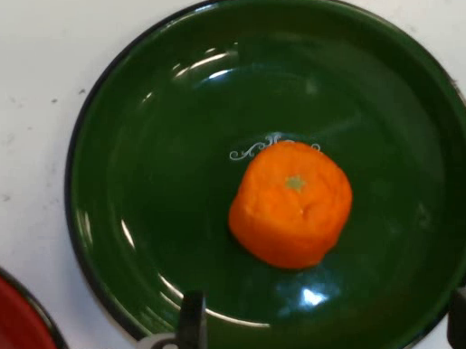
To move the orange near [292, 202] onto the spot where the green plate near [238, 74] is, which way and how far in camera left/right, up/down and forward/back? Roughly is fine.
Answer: Left: 1 in, then up: 3 in, then forward: 3 in
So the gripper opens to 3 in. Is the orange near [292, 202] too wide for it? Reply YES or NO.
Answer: NO
